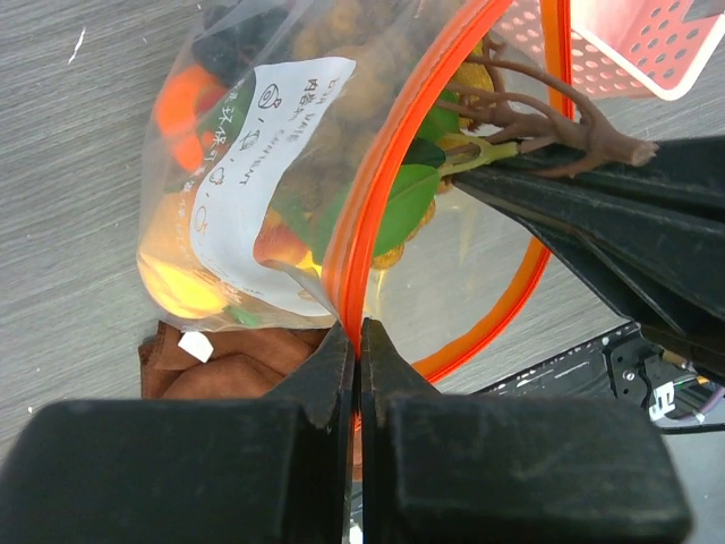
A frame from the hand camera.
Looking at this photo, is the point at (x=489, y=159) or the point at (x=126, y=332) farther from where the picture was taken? the point at (x=126, y=332)
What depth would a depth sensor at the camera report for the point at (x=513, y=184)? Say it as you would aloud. twelve centimetres
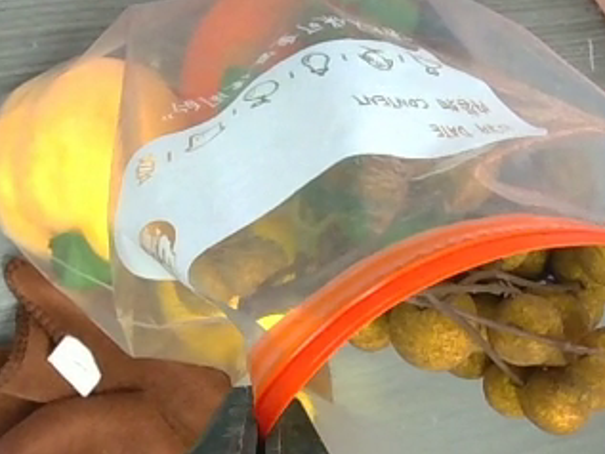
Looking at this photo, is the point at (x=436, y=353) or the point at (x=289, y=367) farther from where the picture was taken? the point at (x=436, y=353)
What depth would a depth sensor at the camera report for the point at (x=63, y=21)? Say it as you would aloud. thirty-three centimetres
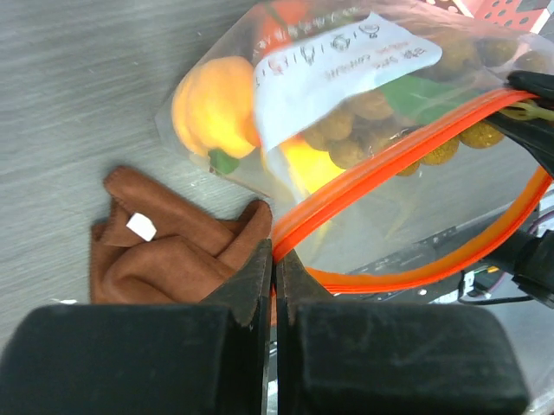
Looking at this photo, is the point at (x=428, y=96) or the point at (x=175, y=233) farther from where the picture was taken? the point at (x=175, y=233)
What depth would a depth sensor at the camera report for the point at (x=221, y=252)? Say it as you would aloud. thirty-four centimetres
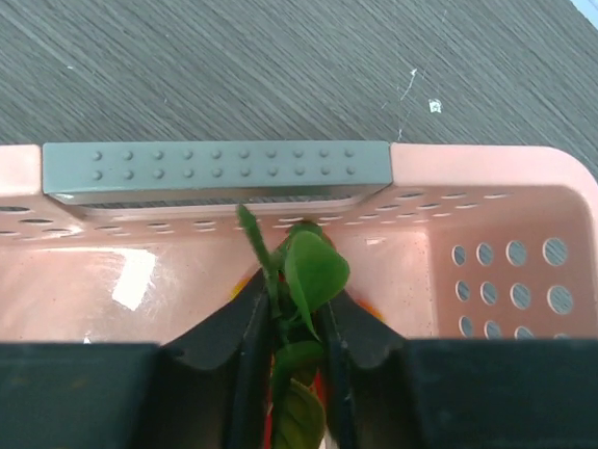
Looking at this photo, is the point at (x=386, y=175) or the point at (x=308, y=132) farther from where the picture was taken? the point at (x=308, y=132)
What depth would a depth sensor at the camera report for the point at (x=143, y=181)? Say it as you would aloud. nine centimetres
